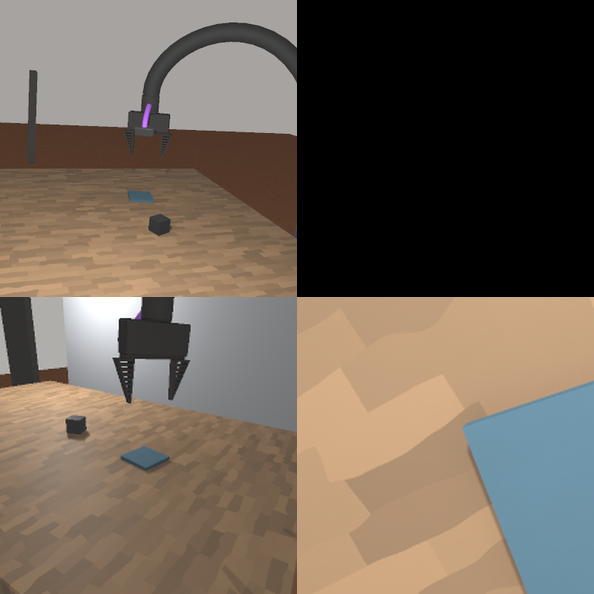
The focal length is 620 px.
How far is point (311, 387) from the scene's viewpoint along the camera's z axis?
217 millimetres

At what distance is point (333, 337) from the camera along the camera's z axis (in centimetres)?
21.1

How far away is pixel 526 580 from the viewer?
8.18 inches

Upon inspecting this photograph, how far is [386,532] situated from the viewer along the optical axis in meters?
0.223

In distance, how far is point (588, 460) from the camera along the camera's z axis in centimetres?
19.4

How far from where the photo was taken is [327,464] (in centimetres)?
22.2

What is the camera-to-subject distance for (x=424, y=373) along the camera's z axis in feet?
0.680

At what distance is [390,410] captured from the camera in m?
0.213

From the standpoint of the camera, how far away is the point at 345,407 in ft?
0.708
